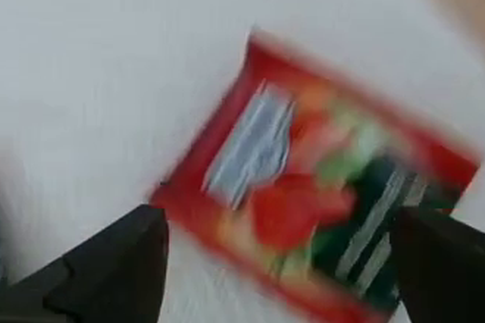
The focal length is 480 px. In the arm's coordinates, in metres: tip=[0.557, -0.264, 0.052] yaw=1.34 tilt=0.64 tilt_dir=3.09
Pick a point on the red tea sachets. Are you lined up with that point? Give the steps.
Red tea sachets: pixel (312, 209)
Going straight down, the gripper lands at: (281, 226)
Offset right in the picture ≈ 0.009 m
Offset up in the picture ≈ 0.004 m
Picture right, in the arm's axes = (cos(yaw), sin(yaw)) = (cos(1.34), sin(1.34)) = (0.229, 0.973)
Picture up, in the arm's axes = (-sin(yaw), cos(yaw)) = (-0.973, 0.229)
Move = offset right × picture right + offset up × picture up = 0.009 × (0.229, 0.973) + 0.004 × (-0.973, 0.229) = (-0.002, 0.010) m
Goal = tip + move = (0.557, -0.264) + (-0.002, 0.010) = (0.555, -0.254) m
Length of the move = √((-0.002)² + 0.010²) = 0.010 m
Lined up (within 0.02 m)? 0.010 < 0.02, so yes
